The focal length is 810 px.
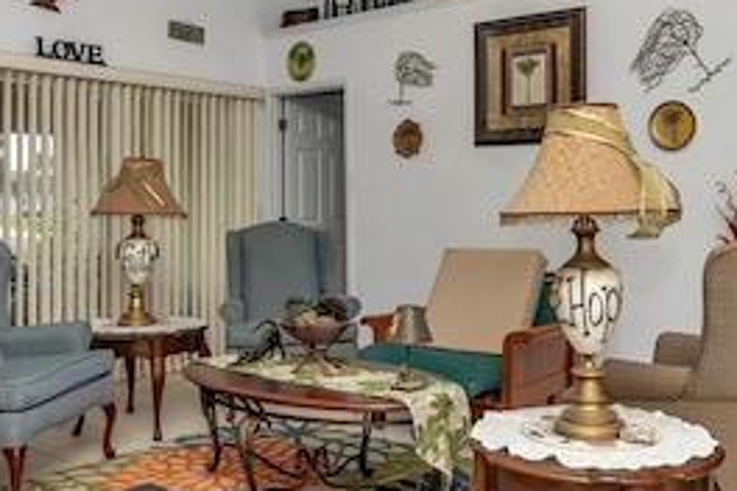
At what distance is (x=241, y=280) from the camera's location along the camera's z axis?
5036 millimetres

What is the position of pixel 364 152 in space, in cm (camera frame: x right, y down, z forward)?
(-1, -68, 588)

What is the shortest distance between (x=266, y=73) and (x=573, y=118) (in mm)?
4685

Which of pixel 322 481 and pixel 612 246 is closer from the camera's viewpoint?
pixel 322 481

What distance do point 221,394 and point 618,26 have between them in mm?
3047

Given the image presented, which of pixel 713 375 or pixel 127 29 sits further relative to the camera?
pixel 127 29

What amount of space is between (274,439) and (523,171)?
7.15 ft

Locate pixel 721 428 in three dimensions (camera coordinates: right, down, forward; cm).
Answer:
(115, 59, 259)

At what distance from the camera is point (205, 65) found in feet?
20.1

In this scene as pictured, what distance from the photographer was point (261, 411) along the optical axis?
3.14 m

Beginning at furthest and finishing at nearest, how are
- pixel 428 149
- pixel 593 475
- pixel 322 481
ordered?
pixel 428 149, pixel 322 481, pixel 593 475

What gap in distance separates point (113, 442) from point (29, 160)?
6.44ft

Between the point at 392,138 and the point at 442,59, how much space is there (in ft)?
2.19

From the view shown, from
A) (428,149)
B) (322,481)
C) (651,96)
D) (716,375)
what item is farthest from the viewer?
(428,149)

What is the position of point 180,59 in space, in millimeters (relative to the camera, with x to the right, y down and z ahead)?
(-1340, -1352, 5956)

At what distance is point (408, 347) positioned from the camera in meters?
4.07

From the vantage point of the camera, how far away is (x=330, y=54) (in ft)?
19.8

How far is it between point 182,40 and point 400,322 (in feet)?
10.2

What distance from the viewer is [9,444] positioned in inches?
128

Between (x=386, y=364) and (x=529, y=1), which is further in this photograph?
(x=529, y=1)

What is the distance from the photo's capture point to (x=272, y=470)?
3731 millimetres

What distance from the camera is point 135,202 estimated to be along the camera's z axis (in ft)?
15.7

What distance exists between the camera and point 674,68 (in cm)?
435
